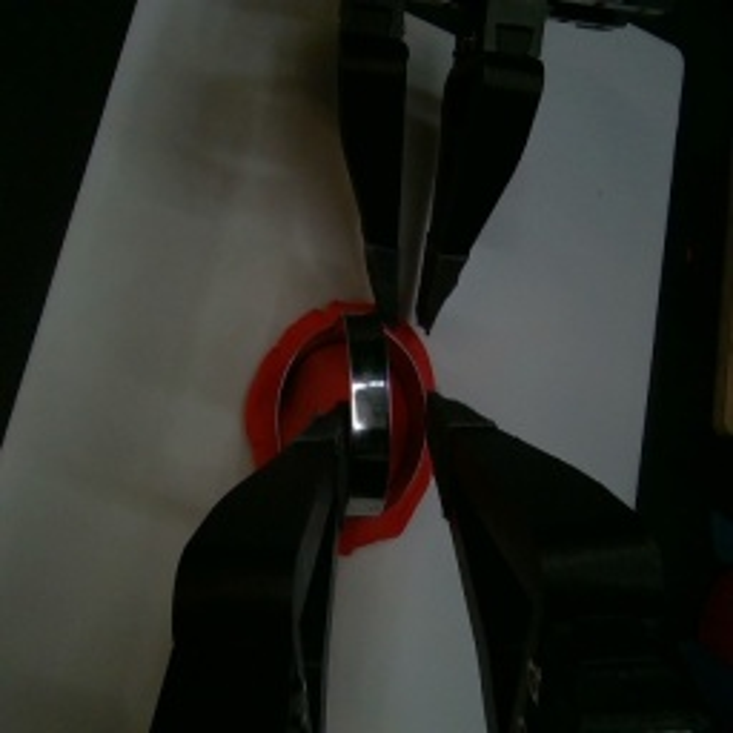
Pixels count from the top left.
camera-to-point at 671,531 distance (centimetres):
22.7
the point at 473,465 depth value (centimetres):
10.0
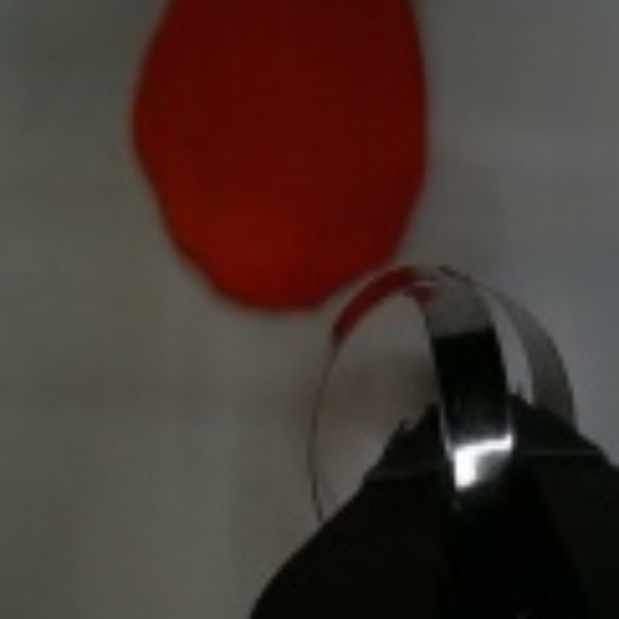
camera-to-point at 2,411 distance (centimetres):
26.4
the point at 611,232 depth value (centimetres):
23.6
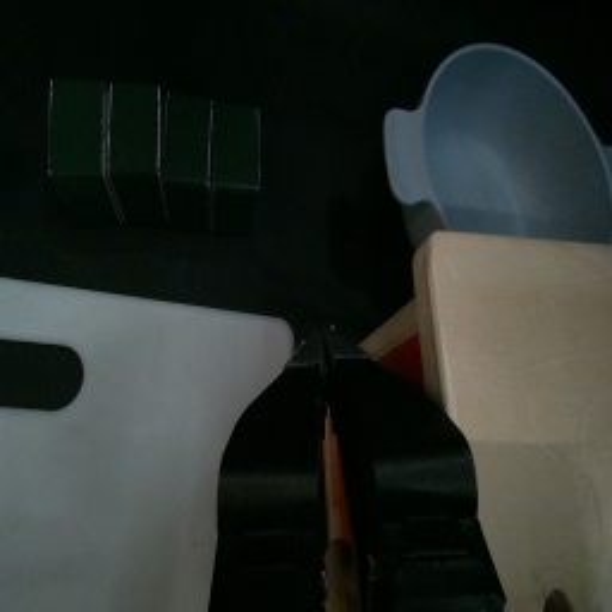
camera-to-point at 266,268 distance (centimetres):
23.1
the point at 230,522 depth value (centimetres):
7.0
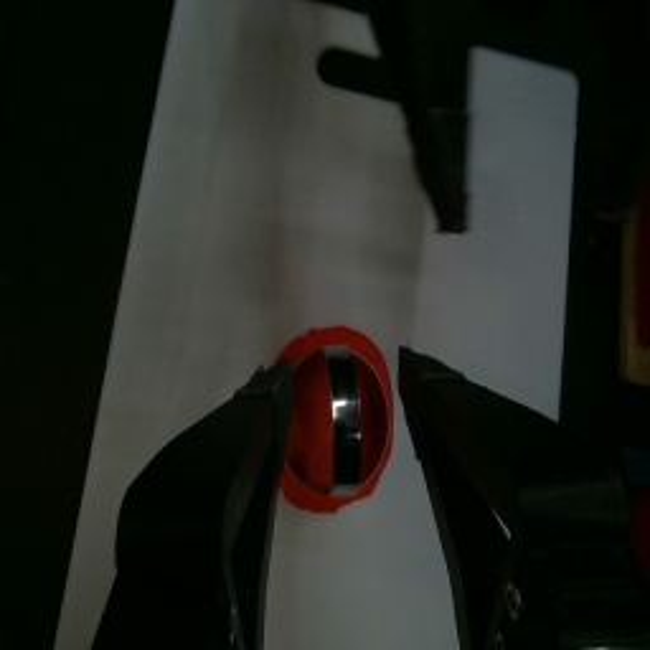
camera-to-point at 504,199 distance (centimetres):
29.3
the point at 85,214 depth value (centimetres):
26.8
